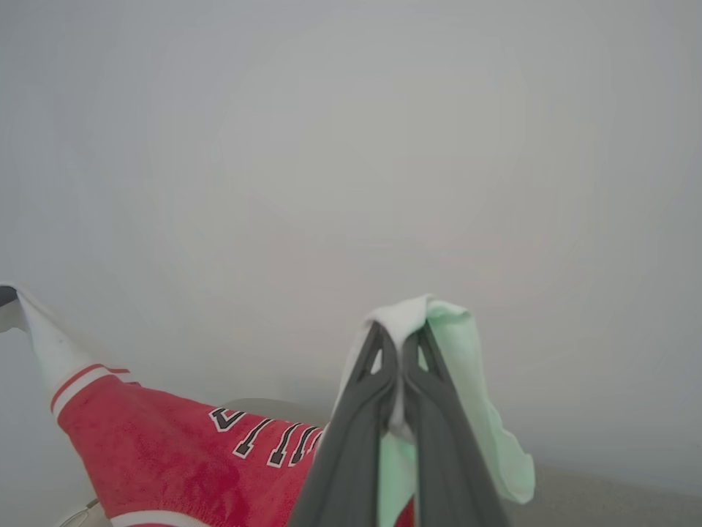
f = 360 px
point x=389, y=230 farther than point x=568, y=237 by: 5 in
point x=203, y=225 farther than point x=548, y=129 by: 14 in
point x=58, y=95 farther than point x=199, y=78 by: 7 in
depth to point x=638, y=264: 17 in
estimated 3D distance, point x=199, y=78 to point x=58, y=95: 16 in
